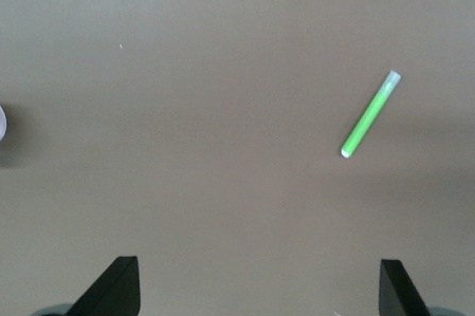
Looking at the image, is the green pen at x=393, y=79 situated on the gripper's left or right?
right
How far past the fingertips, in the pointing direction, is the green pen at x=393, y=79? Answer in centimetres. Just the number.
38.9
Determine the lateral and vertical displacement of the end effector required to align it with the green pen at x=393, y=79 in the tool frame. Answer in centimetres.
14.9 to the right, then 6.7 up
